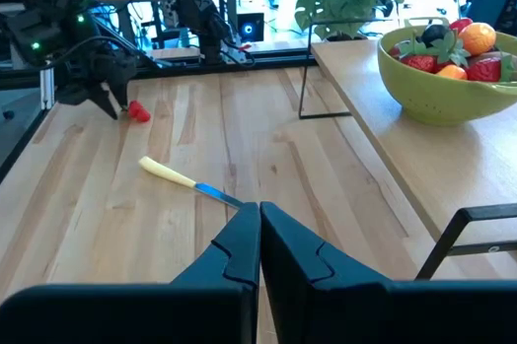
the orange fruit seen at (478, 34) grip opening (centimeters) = 3.2
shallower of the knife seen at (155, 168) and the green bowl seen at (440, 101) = green bowl
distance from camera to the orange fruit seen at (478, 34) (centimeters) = 28.9
